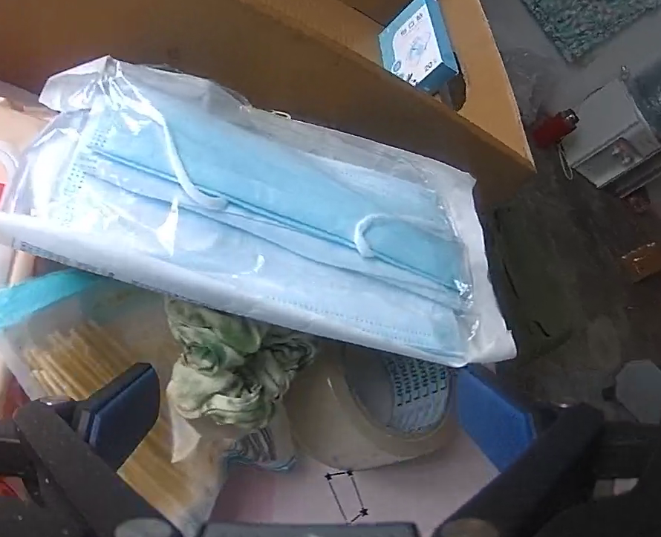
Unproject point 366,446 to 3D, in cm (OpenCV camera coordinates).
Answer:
(2.0, 9.6, 28.7)

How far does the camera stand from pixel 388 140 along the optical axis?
34.1 cm

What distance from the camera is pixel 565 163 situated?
6.794ft

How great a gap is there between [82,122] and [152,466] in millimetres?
143

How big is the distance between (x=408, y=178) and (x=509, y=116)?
0.180 metres

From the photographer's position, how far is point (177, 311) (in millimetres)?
222

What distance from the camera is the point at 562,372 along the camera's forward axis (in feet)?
4.738

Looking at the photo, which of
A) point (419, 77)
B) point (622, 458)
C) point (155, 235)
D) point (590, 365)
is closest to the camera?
point (622, 458)

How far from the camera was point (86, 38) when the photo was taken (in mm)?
263

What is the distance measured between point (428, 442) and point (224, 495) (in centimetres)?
11.5

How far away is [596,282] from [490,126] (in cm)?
160.9

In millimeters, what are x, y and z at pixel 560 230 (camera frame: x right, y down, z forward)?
(788, -123, 1784)

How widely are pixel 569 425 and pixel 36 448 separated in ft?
0.300

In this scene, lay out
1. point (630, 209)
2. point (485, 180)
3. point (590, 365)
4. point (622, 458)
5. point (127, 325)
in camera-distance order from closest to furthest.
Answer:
point (622, 458) < point (127, 325) < point (485, 180) < point (590, 365) < point (630, 209)

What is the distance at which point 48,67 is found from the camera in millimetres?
276

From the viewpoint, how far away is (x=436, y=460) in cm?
36.2

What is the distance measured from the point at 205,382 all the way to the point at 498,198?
26.8 centimetres

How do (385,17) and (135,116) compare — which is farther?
(385,17)

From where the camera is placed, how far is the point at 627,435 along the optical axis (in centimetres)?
9.0

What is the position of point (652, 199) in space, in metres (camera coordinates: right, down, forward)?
(1.660, -0.335, 2.493)

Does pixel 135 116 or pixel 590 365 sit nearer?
pixel 135 116

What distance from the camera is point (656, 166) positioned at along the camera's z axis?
7.165 ft

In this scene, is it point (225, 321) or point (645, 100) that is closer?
point (225, 321)
